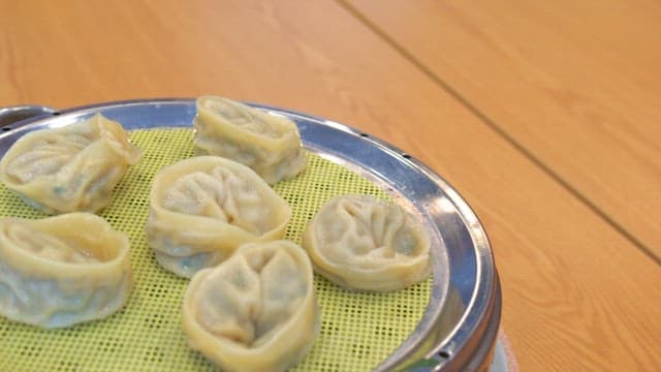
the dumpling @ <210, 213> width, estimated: 5.8 cm
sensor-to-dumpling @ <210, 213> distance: 56.3 cm
